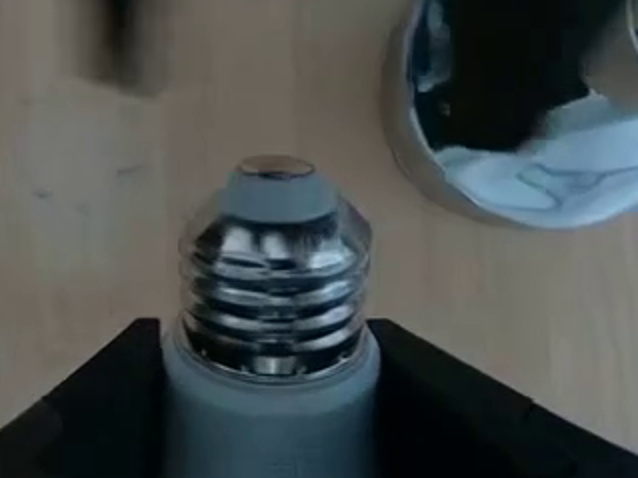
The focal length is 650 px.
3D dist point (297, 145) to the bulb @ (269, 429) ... 14.5 cm
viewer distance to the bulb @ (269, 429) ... 8.3 cm
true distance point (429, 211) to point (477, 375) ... 14.2 cm
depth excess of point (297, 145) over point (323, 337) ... 13.2 cm
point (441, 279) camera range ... 22.9 cm
